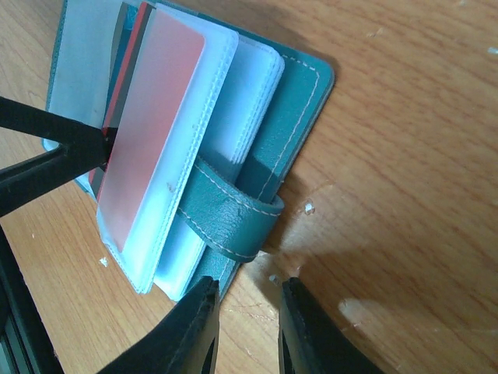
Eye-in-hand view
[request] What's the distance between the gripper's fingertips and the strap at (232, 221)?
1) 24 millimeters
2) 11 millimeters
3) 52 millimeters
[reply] 1) 24 millimeters
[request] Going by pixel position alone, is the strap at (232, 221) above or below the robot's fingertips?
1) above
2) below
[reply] 1) above
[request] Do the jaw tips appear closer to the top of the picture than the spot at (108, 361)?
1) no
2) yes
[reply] 2) yes
